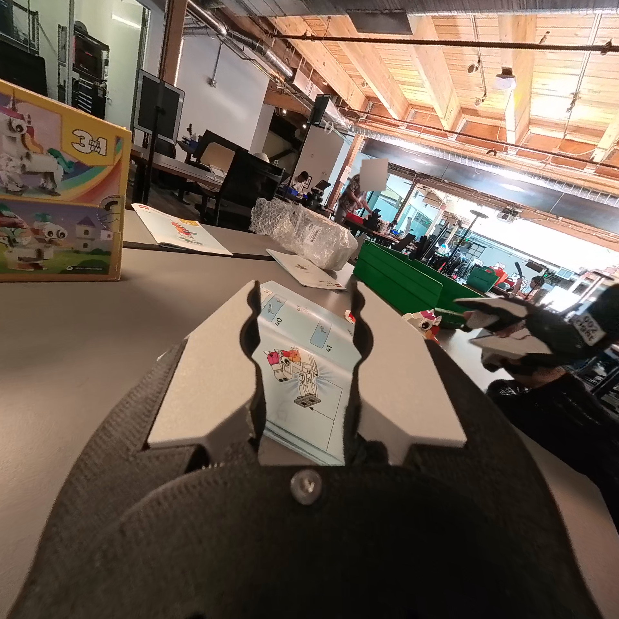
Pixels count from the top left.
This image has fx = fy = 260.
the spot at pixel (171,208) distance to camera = 3.38 metres
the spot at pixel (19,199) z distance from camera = 0.19 metres
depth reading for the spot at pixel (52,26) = 3.74 metres
